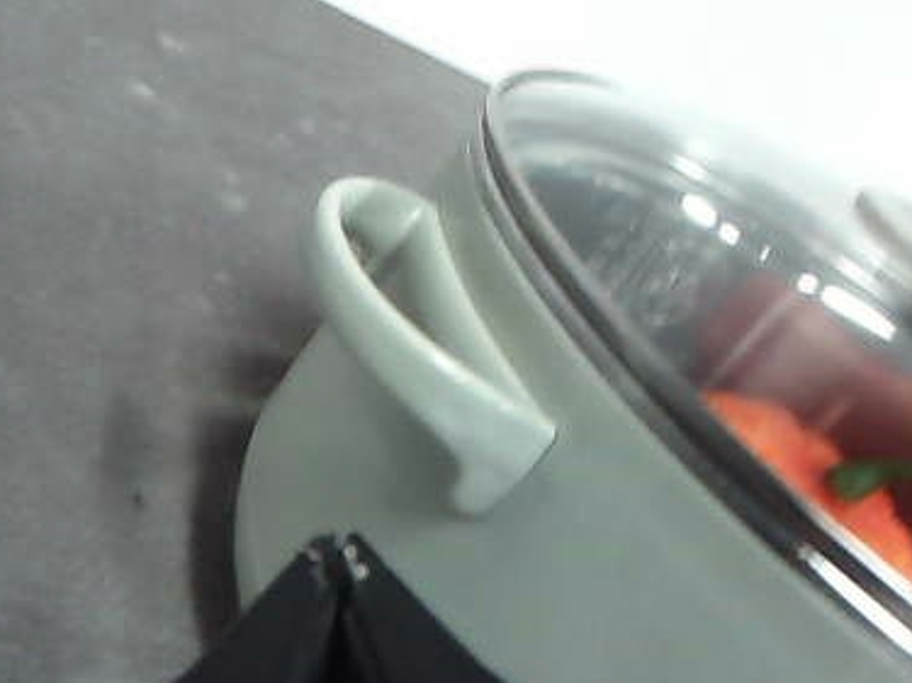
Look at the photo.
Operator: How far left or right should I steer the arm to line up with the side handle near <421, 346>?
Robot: right 1.4 centimetres
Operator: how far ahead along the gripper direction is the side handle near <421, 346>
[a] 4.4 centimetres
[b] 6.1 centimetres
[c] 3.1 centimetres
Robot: [b]
